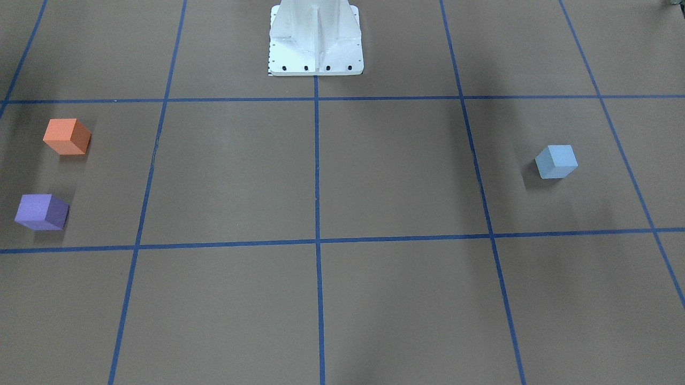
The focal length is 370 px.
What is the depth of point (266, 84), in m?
1.013
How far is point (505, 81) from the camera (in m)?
1.058
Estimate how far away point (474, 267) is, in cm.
82.6
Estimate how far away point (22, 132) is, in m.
0.909
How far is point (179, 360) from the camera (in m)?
0.723
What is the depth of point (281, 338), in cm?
74.6
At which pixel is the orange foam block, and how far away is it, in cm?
(65, 136), 84.2 cm
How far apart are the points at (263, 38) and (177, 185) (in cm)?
50.1
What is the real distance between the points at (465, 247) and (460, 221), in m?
0.062
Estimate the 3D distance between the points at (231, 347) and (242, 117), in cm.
55.7
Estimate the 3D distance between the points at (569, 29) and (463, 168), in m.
0.646
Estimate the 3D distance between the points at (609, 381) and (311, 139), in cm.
82.8
